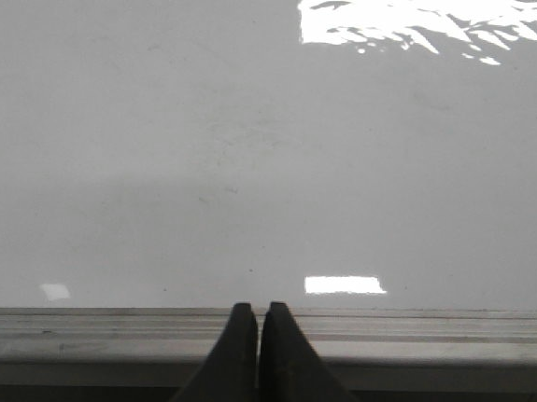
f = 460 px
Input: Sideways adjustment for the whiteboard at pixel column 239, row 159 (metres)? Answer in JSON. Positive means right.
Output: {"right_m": -0.007}
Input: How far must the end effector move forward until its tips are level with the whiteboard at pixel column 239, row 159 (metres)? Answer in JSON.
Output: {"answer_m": 0.089}
